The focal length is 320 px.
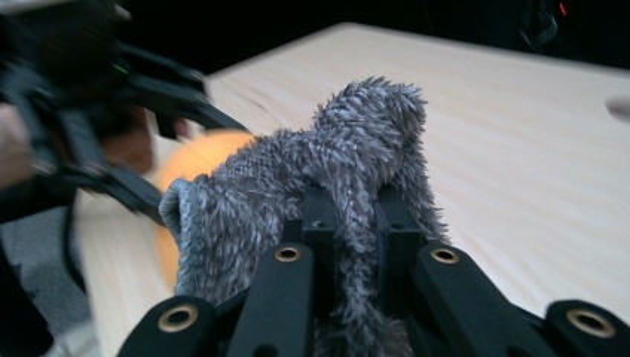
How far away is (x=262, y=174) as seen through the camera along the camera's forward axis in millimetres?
96

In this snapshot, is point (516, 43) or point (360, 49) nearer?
point (360, 49)

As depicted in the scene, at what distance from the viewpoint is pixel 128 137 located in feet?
0.748

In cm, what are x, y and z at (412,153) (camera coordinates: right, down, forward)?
(2.9, -0.8, 9.6)

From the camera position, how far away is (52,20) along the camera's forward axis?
16.5 centimetres

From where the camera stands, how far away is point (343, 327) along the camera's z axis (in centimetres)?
7.6

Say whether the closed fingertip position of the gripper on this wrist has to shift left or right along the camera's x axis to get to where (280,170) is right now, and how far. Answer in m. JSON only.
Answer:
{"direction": "left", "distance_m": 0.019}

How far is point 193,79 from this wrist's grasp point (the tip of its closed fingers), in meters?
0.154

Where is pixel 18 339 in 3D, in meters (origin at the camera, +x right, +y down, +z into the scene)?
(-0.388, 0.211, 0.423)

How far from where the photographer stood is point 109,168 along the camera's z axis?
16.5 cm

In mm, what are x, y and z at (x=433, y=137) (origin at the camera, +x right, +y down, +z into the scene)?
(130, -46, 350)

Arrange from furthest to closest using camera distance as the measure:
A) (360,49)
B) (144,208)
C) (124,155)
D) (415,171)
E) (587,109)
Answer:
(360,49) > (587,109) > (124,155) > (144,208) > (415,171)

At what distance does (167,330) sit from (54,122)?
0.628ft

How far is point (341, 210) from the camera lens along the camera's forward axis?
0.268ft

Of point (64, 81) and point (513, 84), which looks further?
point (513, 84)

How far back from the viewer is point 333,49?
1.999ft

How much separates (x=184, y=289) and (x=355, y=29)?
0.707m

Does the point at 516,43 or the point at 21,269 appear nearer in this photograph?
the point at 21,269

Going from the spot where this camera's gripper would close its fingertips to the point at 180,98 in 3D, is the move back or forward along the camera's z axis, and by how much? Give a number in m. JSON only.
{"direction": "forward", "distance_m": 0.090}

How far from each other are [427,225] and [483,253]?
0.168 meters

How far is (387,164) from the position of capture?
3.44 inches

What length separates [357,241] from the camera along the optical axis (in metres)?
0.079

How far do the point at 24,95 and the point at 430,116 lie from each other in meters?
0.363

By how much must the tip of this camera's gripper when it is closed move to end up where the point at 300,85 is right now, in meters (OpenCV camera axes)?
(-0.029, -0.156, 0.395)

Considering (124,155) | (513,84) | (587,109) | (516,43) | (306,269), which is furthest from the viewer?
(516,43)

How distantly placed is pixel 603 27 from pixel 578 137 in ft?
5.273

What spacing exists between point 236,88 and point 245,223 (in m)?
0.493
